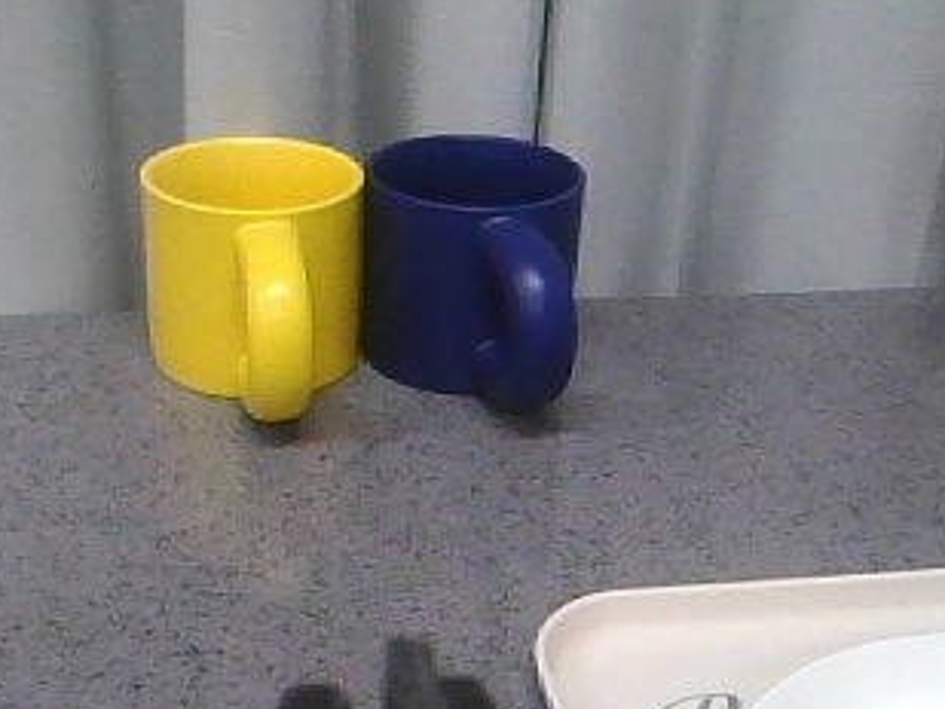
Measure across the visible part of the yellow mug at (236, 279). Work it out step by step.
Actual span ≈ 8.4 cm
Edges: (148, 279), (359, 279)
Span in the image = 359 - 148 = 211 px
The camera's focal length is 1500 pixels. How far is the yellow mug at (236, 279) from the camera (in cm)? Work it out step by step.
Distance from the camera = focal length * actual span / span in the image = 1500 * 8.4 / 211 = 59.7 cm
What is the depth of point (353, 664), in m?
0.452
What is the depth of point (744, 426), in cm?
58.7
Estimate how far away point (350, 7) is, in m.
0.635
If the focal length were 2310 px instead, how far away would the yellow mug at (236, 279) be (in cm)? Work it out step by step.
Distance from the camera = focal length * actual span / span in the image = 2310 * 8.4 / 211 = 92.0 cm
